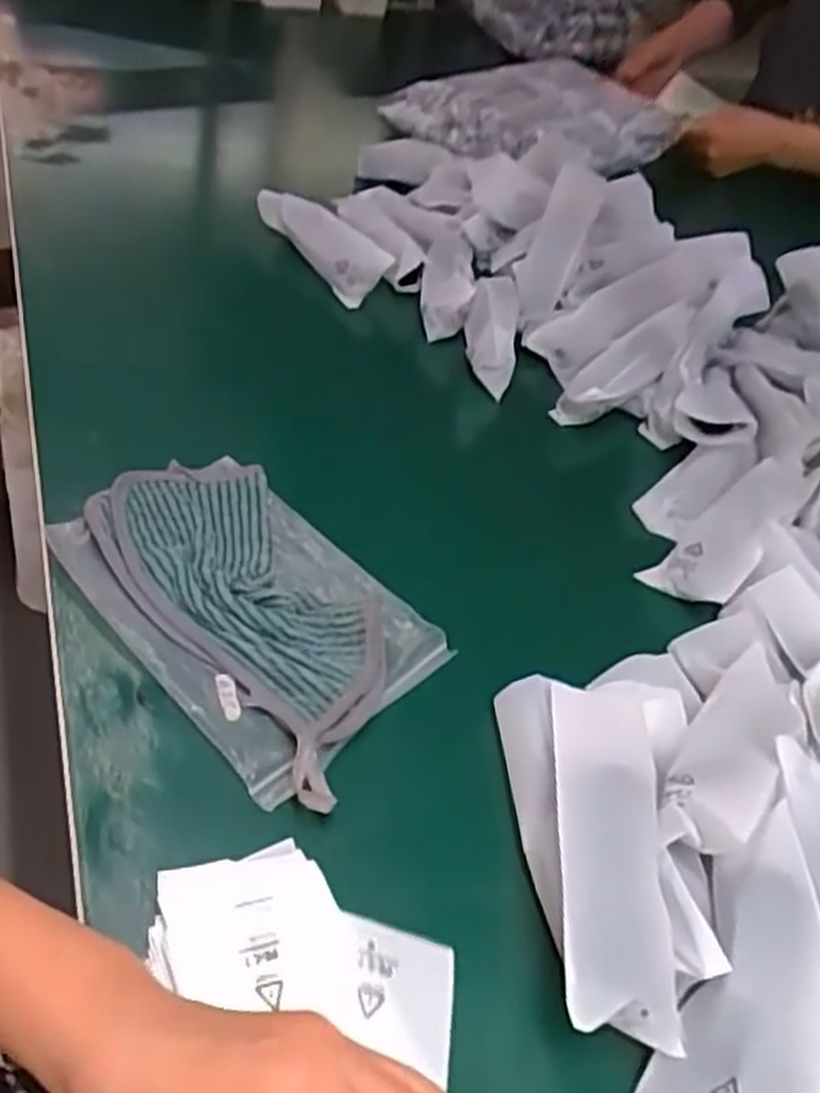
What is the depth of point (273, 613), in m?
0.496
